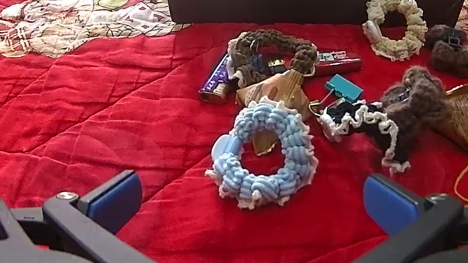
* **the light blue scrunchie grasp width:** 0.064 m
* **point-to-point distance the light blue scrunchie at (251,189)–the red quilted cloth at (30,127):** 0.187 m
* **camera proximity the red quilted cloth vs the light blue scrunchie:** the light blue scrunchie
